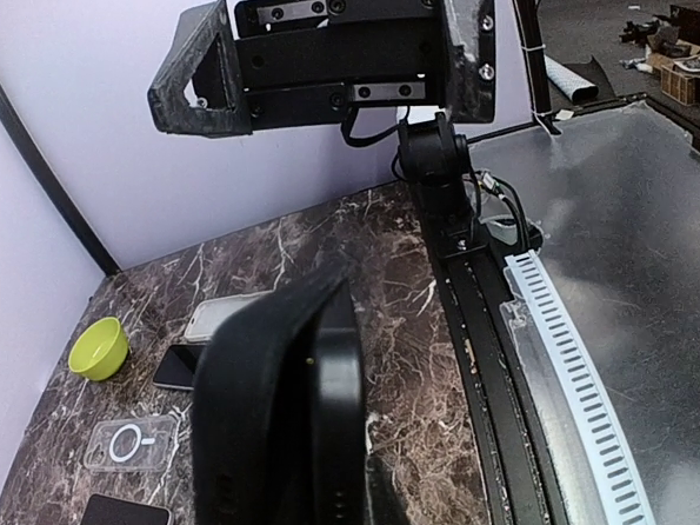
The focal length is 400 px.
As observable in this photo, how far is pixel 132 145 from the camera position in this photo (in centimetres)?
70.6

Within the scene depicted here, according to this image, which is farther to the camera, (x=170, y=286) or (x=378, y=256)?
(x=170, y=286)

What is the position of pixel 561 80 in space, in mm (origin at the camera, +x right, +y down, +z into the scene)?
(1558, -1311, 2466)

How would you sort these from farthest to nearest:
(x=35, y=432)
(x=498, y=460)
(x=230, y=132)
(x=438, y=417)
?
(x=35, y=432), (x=438, y=417), (x=498, y=460), (x=230, y=132)

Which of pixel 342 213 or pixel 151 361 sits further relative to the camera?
pixel 342 213

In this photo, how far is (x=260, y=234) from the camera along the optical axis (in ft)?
2.314

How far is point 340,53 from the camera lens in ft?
0.547

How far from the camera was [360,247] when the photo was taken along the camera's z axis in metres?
0.585

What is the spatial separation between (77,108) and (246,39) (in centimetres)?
72.0

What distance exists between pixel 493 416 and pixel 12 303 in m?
0.820

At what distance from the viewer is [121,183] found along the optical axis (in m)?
0.760

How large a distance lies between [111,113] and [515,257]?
0.752 m

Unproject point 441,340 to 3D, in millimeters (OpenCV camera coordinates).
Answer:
(97, 83, 415)

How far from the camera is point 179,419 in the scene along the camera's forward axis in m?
0.439

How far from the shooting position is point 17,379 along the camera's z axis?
546mm

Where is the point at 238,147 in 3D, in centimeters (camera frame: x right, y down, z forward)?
(-20.9, -21.6, 72.0)

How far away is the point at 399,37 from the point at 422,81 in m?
0.024

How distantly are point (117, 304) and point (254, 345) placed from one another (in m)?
0.790

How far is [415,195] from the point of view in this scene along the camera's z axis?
622 millimetres

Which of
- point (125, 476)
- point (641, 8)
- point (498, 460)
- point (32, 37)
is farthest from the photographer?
point (641, 8)

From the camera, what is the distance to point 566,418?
0.986 feet

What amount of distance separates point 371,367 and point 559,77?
301.2cm
